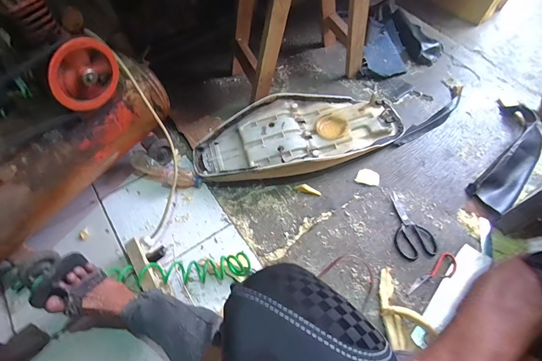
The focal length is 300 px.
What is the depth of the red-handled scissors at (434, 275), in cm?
78.1
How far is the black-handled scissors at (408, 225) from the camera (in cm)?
86.8
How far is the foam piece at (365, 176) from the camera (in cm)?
94.5
